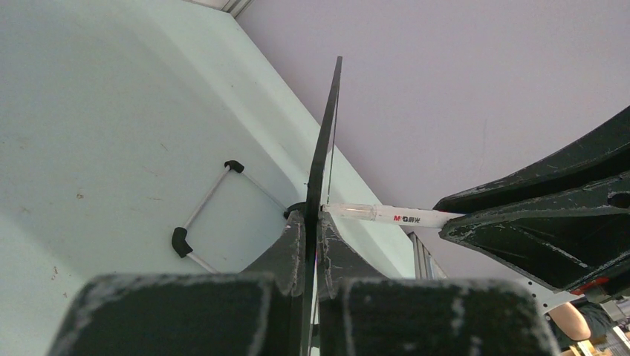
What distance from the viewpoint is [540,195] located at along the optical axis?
18.1 centimetres

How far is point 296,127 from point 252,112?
0.13 m

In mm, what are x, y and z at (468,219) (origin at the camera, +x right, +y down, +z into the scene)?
(83, 22, 175)

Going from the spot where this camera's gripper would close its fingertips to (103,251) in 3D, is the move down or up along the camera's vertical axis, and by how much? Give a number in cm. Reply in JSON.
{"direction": "down", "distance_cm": 3.2}

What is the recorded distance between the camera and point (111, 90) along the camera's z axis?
1.028ft

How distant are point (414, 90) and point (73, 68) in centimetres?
64.1

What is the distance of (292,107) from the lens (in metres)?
0.70

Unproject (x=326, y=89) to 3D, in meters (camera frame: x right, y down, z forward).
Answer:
(0.022, -0.218, 0.779)

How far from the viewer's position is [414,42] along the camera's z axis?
0.70 meters

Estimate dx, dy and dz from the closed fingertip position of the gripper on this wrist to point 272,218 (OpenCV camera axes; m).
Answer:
(-0.055, 0.031, 0.253)

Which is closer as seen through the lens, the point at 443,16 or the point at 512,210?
the point at 512,210

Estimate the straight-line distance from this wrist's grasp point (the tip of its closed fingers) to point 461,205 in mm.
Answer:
95

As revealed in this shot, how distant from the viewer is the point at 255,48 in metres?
0.74

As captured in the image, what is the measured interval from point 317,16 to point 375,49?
0.503ft

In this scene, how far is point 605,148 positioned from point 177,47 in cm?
49.2

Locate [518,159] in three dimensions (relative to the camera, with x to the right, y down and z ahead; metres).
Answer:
(0.466, -0.043, 0.736)

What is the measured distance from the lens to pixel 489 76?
27.31 inches

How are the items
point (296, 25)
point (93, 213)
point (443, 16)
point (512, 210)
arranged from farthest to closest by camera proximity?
point (296, 25) → point (443, 16) → point (93, 213) → point (512, 210)

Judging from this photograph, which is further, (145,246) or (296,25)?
(296,25)

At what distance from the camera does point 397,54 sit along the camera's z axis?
0.72 m

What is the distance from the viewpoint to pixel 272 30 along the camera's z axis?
0.76 metres

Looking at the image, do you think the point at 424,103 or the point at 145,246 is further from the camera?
the point at 424,103

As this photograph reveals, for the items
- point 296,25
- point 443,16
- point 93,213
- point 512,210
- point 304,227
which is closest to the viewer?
point 304,227

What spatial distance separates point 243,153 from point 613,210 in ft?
1.24

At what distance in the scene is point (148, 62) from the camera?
1.272ft

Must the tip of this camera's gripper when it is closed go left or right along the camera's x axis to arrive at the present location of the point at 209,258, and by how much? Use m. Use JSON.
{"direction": "left", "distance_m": 0.096}

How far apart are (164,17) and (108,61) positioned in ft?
0.64
